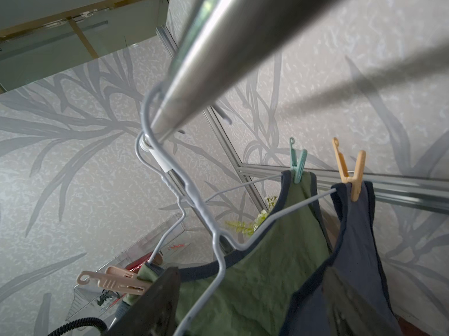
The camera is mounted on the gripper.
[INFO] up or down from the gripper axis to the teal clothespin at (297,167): Down.
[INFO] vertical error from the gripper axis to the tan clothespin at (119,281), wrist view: Down: 121 millimeters.
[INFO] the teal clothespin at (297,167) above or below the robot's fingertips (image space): Above.
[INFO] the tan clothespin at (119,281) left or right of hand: Left.
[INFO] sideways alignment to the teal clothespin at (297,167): Right: 80 millimeters.
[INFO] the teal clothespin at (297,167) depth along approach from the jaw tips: 239 millimeters.
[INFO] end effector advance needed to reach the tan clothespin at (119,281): 78 millimeters.
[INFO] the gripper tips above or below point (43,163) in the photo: Below.
